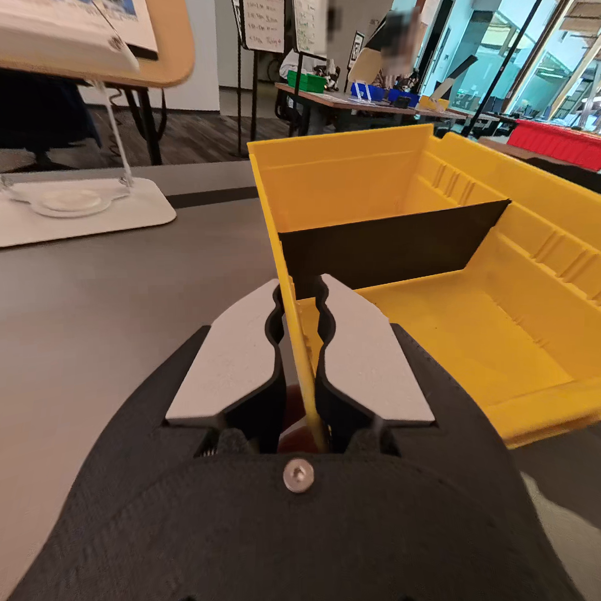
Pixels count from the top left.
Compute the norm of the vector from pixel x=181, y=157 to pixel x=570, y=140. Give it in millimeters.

2878

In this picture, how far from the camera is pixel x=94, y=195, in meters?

0.355

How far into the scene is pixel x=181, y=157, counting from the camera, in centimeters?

253.6

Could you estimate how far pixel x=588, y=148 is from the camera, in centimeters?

109.6

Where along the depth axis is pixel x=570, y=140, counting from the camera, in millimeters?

1125

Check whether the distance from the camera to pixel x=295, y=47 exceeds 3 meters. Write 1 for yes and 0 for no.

0

